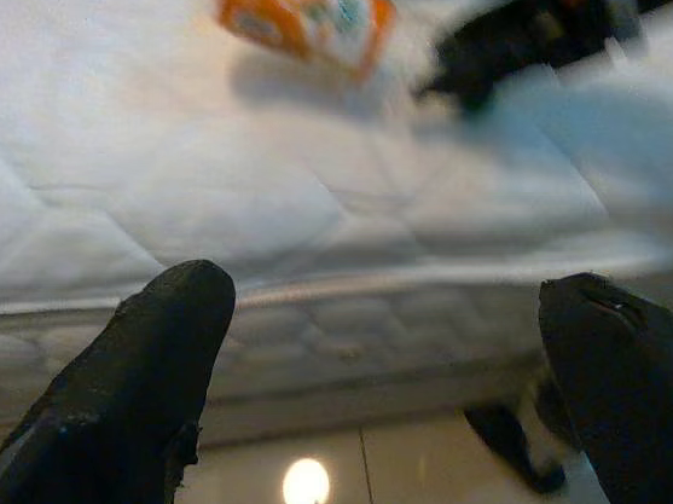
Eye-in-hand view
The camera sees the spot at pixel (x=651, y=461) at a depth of 67 mm.
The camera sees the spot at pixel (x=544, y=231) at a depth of 335 mm.
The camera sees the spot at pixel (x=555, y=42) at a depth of 248 mm.
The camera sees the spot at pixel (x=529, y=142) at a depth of 324 mm.
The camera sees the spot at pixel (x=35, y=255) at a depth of 311 mm.
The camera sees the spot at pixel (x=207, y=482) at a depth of 772 mm.
